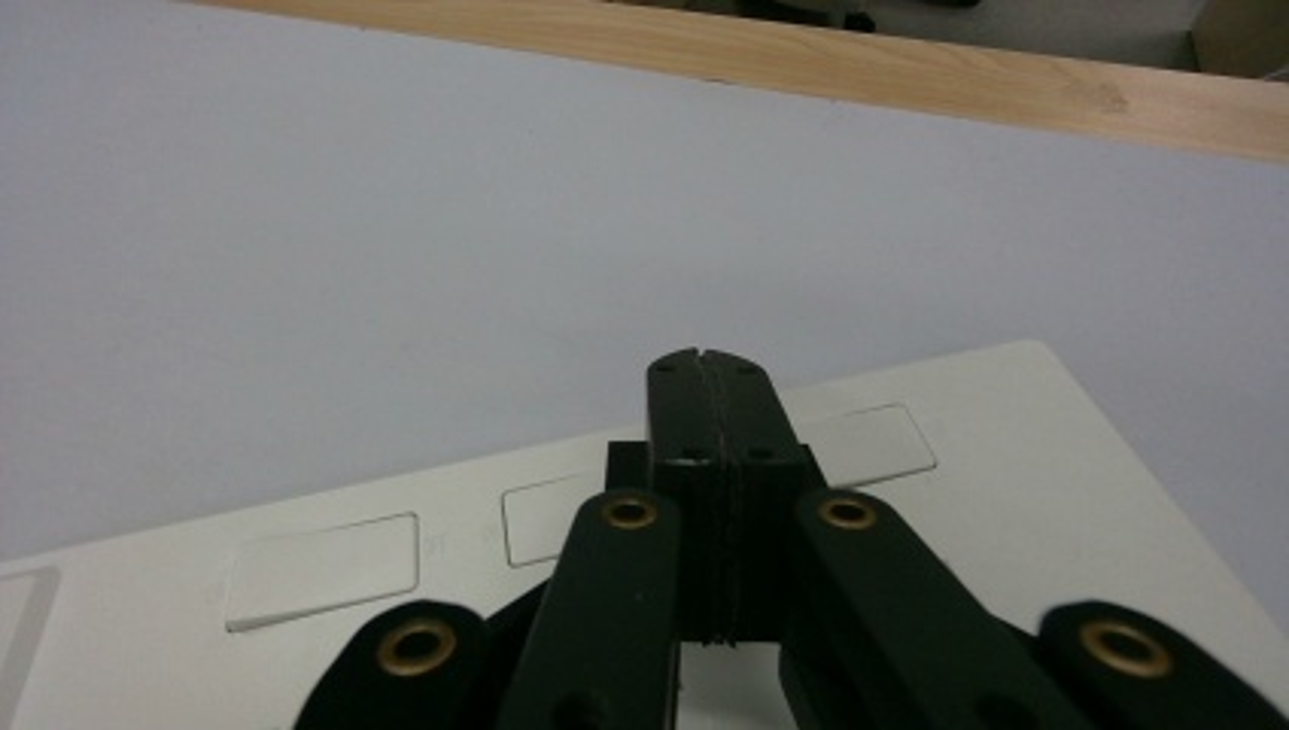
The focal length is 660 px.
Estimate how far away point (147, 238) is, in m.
0.200
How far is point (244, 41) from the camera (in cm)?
28.2
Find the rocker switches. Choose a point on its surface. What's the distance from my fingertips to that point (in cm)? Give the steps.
Where the fingertips would meet: at (695, 403), depth: about 11.2 cm
Rocker switches: at (320, 567), depth: about 10.5 cm
Forward = object depth - fingertip depth = 10.5 - 11.2 = -0.7 cm
Right of the fingertips: about -6.0 cm
Down from the fingertips: about 2.6 cm
Distance = sqrt(forward^2 + right^2 + down^2) = sqrt((-0.7)^2 + (-6.0)^2 + 2.6^2) = 6.6 cm
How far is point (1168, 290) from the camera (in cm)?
16.7
